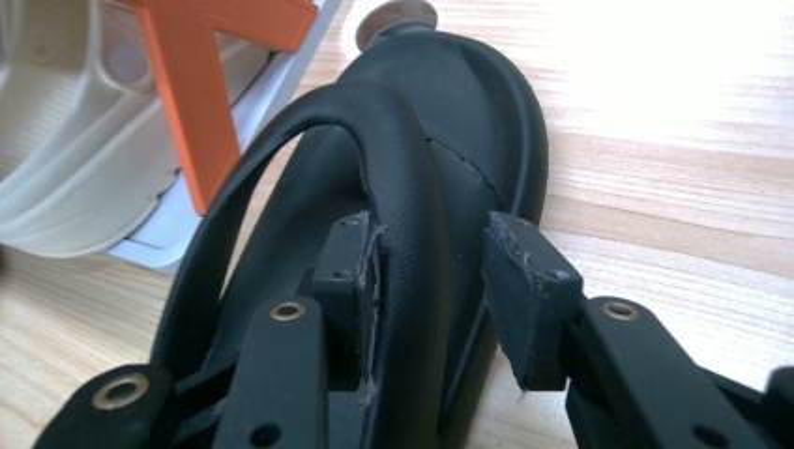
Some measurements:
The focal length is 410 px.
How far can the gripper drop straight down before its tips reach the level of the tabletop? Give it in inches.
around 2.2 in

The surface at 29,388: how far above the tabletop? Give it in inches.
around 0.0 in

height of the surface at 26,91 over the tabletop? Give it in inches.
around 2.2 in

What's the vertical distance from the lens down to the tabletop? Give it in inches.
around 6.3 in

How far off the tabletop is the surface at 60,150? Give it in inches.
around 2.4 in

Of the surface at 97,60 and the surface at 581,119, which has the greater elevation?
the surface at 97,60

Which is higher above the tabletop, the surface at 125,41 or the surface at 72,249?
the surface at 125,41

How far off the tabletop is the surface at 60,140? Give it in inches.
around 2.5 in

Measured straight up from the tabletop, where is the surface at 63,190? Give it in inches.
around 2.0 in

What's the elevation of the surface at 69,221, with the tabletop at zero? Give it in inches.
around 1.5 in

